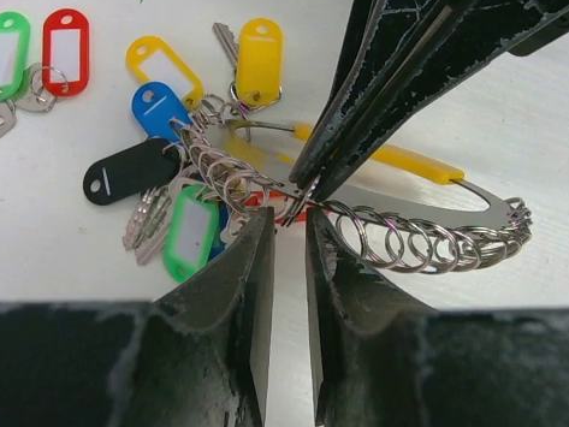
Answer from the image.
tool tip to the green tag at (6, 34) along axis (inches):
4.6
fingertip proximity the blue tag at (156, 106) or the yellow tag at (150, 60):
blue tag
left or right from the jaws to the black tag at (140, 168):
left
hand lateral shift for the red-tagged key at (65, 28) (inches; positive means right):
-4.5
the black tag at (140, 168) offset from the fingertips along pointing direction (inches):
2.1
